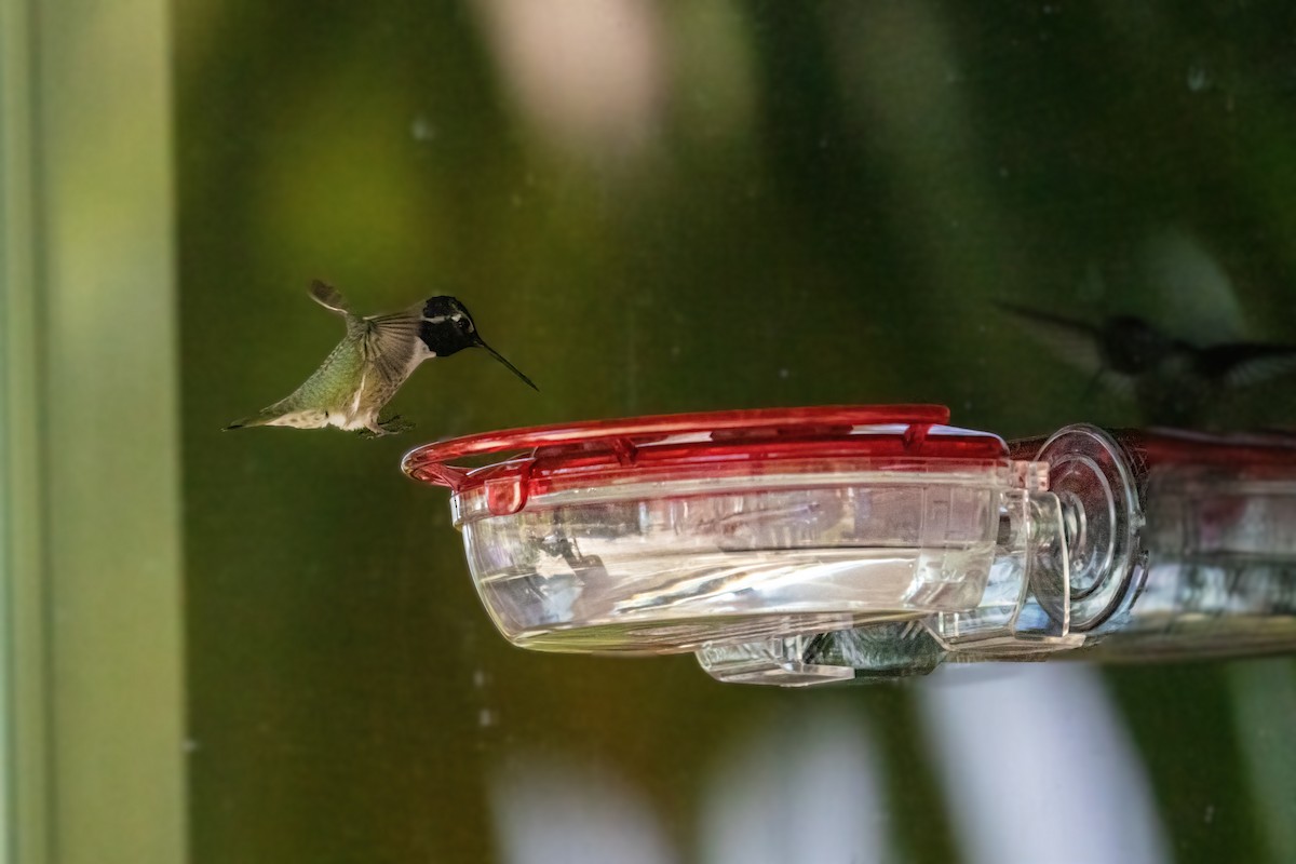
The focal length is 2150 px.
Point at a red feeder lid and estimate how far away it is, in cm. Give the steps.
Position in the image: (692, 447)
Edge pixels: (407, 462), (993, 436)
Apparent span = √((993 - 407)² + (462 - 436)²) = 587 px
Real span ≈ 13.9 cm
Distance from the camera = focal length × real span / apparent span = 2150 × 13.9 / 587 = 50.9 cm
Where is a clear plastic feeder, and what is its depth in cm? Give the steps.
Position in the image: (726, 525)
Edge pixels: (467, 535), (1016, 494)
Apparent span = √((1016 - 467)² + (535 - 494)²) = 551 px
Real span ≈ 13.3 cm
Distance from the camera = focal length × real span / apparent span = 2150 × 13.3 / 551 = 51.9 cm
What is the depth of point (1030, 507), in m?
0.543
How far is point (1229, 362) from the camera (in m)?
0.807
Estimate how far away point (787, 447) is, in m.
0.508
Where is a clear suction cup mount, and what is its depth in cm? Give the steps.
Position in the image: (1093, 524)
Edge pixels: (1088, 426), (1095, 624)
Apparent span = √((1095 - 1088)² + (624 - 426)²) = 198 px
Real span ≈ 5.2 cm
Distance from the camera = focal length × real span / apparent span = 2150 × 5.2 / 198 = 56.5 cm
